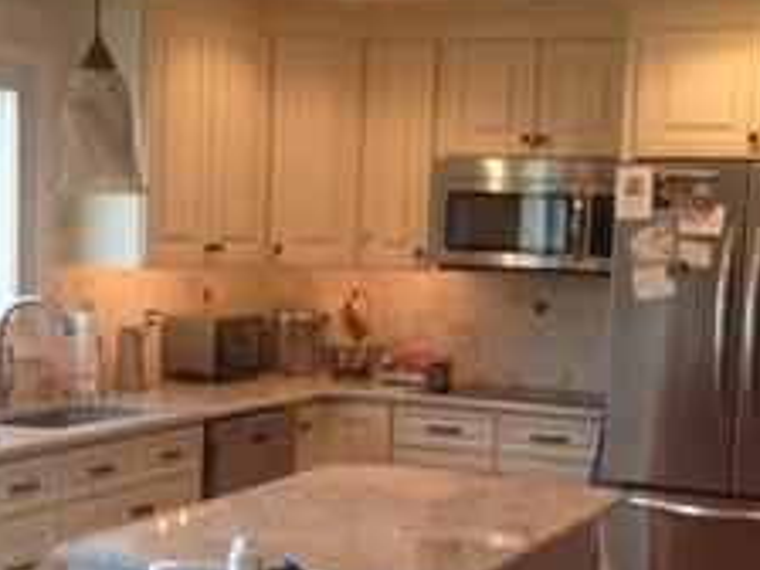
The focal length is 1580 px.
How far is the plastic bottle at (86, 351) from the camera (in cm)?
548.4
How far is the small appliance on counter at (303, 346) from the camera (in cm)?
658.6
